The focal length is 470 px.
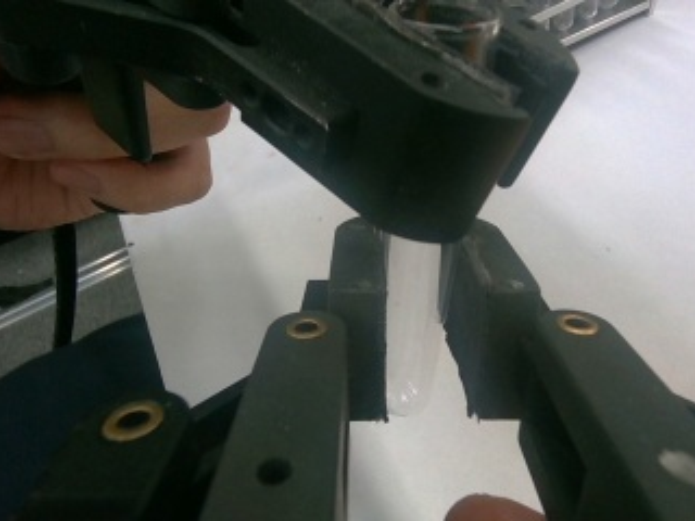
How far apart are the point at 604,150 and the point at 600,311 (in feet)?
0.369

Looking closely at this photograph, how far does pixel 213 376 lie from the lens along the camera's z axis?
22.0 cm

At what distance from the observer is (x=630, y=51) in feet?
1.046

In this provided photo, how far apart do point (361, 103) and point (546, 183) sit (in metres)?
0.221

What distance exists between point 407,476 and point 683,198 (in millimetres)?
195

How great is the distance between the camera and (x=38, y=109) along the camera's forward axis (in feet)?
0.411

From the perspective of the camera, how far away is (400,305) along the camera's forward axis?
91 mm

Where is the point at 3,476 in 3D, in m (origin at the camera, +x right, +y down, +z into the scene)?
(-0.163, 0.103, 0.235)

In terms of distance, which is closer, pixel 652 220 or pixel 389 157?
pixel 389 157

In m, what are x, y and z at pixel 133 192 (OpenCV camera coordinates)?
(-0.064, -0.021, 0.145)

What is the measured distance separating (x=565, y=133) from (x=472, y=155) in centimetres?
25.3

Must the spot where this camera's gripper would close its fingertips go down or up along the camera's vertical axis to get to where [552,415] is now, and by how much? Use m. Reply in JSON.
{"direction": "down", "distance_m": 0.016}

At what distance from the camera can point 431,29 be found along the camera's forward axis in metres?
0.071

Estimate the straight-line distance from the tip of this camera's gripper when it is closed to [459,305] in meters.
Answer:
0.024

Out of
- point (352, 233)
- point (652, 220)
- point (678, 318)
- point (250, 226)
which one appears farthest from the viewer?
point (250, 226)

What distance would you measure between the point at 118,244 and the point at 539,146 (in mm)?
1254

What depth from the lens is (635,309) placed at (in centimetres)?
19.6

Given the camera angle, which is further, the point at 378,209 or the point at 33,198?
the point at 33,198

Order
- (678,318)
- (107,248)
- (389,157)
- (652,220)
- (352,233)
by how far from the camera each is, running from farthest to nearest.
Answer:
(107,248) → (652,220) → (678,318) → (352,233) → (389,157)

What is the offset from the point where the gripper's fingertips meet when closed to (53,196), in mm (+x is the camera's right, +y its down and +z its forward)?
(-110, -27, 45)

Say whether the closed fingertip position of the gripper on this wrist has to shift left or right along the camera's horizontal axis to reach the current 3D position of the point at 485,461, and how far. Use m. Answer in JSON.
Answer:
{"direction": "right", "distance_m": 0.035}

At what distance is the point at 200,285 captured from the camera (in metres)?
0.258

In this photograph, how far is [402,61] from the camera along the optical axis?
60 millimetres

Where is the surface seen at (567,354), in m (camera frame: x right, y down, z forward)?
(0.031, 0.013, 0.064)

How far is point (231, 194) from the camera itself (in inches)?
11.92

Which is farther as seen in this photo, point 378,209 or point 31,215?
point 31,215
